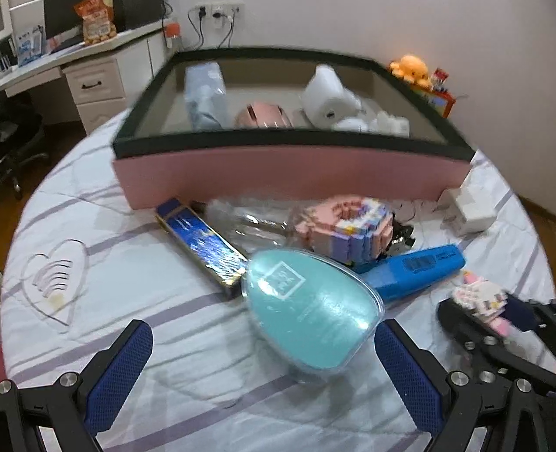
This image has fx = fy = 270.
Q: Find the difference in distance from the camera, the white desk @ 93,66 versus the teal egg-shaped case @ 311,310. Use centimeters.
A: 61.8
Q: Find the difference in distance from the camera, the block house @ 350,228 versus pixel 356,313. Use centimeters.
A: 2.5
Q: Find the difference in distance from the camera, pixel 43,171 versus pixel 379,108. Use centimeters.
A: 92.1
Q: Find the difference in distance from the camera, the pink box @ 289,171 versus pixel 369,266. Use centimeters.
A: 2.8
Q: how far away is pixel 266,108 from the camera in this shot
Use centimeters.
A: 19.6
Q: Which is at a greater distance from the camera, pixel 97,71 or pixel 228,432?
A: pixel 97,71
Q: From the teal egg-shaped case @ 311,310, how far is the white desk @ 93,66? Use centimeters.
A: 117.0
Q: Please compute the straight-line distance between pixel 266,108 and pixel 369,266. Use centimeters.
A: 13.9
